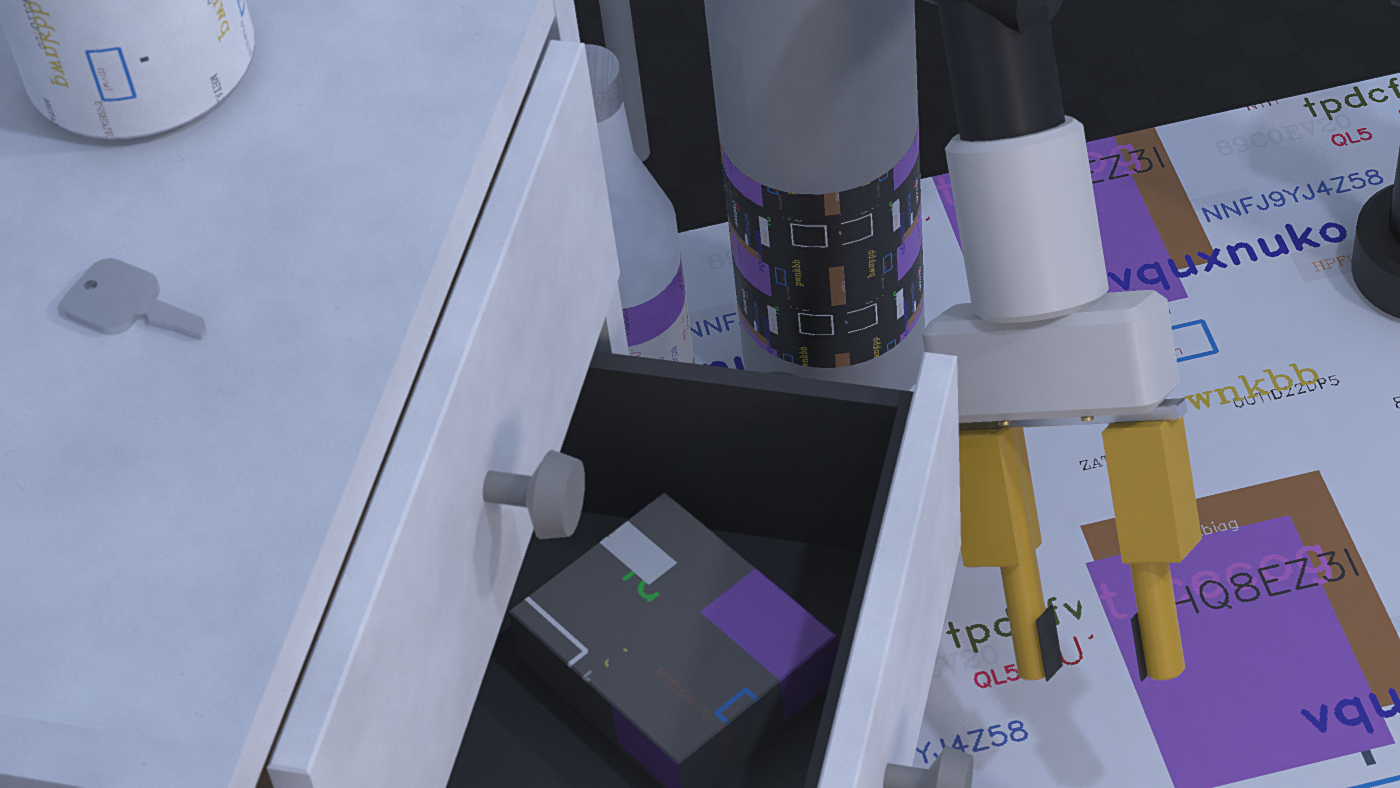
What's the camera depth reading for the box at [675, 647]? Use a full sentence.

The box at [675, 647] appears at a camera distance of 102.1 cm.

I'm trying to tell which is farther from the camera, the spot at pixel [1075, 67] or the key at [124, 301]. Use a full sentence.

Between the spot at pixel [1075, 67] and the key at [124, 301], the object deeper in the scene is the spot at pixel [1075, 67].

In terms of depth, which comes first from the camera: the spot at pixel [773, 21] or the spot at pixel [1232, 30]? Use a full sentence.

Between the spot at pixel [773, 21] and the spot at pixel [1232, 30], the one more in the foreground is the spot at pixel [773, 21].

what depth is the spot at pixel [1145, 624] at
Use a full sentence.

The range from the camera to the spot at pixel [1145, 624] is 108.5 cm.

